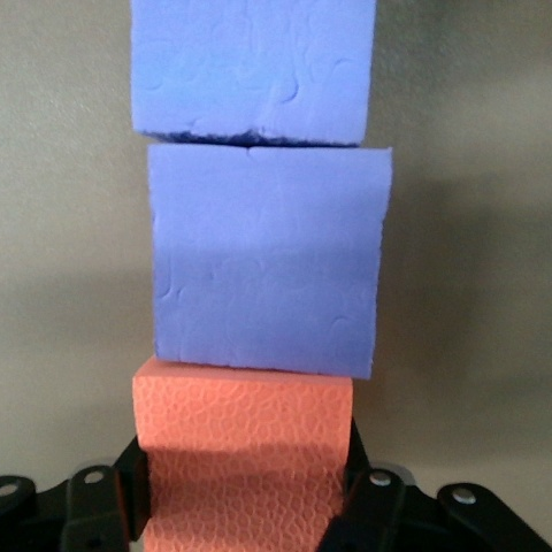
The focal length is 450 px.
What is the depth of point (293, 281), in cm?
11.4
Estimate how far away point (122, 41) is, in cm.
15.7
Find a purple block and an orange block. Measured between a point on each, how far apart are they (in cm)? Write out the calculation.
Purple block: pixel (267, 232), depth ≈ 11.2 cm
Orange block: pixel (246, 445), depth ≈ 11.7 cm
Gap across the image ≈ 5.6 cm
Depth gap = 11.7 - 11.2 = 0.5 cm
Straight-line distance = √(gap across the image² + depth gap²) = √(5.6² + 0.5²) = 5.6 cm
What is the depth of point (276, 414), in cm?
11.5
